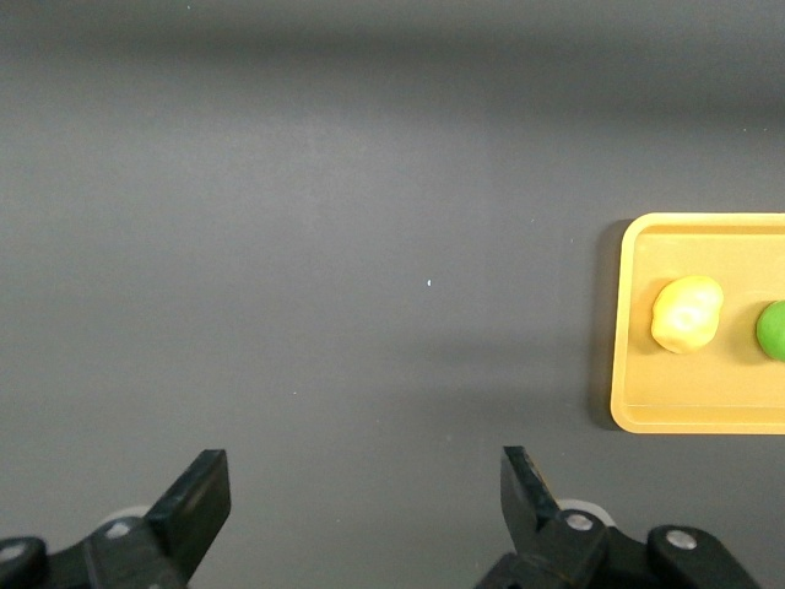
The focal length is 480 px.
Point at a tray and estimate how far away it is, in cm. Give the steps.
Pixel: (726, 387)
Edge pixels: (697, 214), (697, 432)
Apparent size = 432 - 214 = 218 px
Real size ≈ 26.5 cm
Depth = focal length * real size / apparent size = 480 * 26.5 / 218 = 58.3 cm
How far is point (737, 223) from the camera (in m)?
0.545
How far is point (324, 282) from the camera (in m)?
0.585
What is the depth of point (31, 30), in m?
0.546
